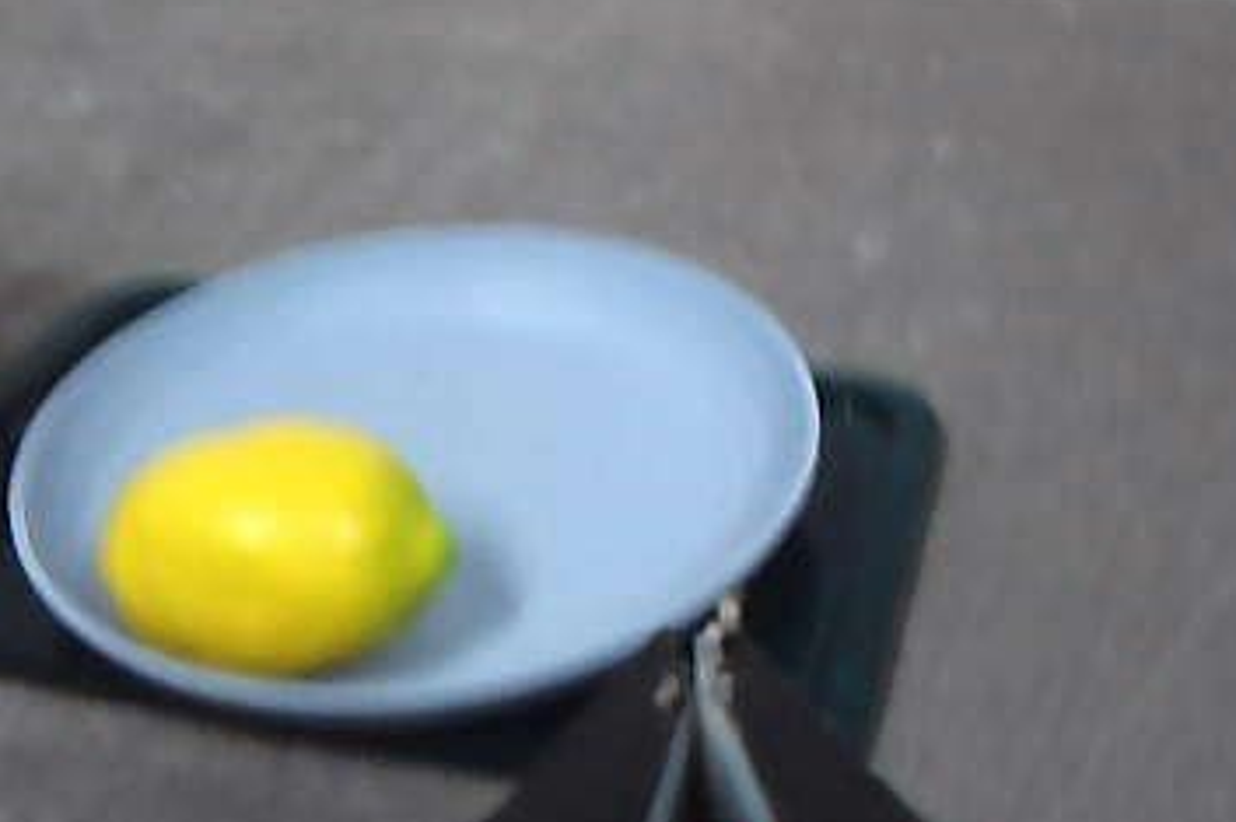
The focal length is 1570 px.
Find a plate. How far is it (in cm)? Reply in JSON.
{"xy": [603, 411], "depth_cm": 43.7}
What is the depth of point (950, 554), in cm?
40.5
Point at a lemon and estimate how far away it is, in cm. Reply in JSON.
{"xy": [274, 550], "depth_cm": 33.1}
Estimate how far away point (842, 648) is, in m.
0.368
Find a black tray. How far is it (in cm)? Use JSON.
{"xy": [880, 498], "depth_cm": 41.4}
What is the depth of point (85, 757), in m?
0.352
